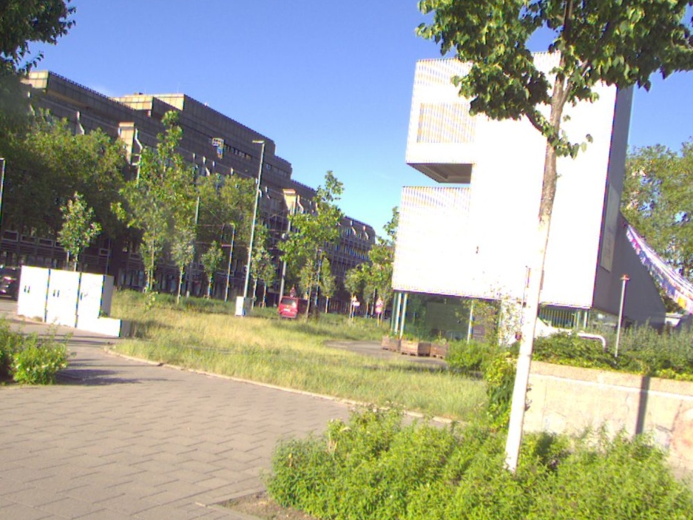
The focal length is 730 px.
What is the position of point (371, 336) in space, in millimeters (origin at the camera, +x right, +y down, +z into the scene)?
(1272, 3805, 36987)

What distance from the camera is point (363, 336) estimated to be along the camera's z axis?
38.9 m

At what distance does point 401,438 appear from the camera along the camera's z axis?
197 inches

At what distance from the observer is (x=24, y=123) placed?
9215 millimetres

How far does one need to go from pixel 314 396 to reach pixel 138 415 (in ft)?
11.0

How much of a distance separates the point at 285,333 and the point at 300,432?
76.0 ft

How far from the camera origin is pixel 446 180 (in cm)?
3961

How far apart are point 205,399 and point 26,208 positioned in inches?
2565

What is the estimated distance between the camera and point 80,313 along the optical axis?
18.8 metres

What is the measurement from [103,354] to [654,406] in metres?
8.92

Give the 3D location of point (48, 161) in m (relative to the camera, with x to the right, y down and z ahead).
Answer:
(-29.88, -9.38, 73.15)

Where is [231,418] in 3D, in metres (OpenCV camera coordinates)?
(-1.25, 1.66, 7.79)

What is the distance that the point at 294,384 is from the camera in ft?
35.5

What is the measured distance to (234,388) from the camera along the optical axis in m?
10.1

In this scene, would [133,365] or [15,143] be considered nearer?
[15,143]

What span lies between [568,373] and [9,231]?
264 ft

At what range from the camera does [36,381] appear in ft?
27.5

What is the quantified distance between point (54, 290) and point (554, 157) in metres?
16.9

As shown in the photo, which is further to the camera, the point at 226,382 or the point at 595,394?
the point at 226,382

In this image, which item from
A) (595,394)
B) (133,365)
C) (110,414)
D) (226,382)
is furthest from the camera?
(133,365)

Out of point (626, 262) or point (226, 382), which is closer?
point (226, 382)

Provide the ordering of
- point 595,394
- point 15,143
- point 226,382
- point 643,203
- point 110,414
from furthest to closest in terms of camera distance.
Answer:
point 643,203, point 226,382, point 15,143, point 595,394, point 110,414

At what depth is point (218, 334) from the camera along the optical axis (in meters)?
24.3
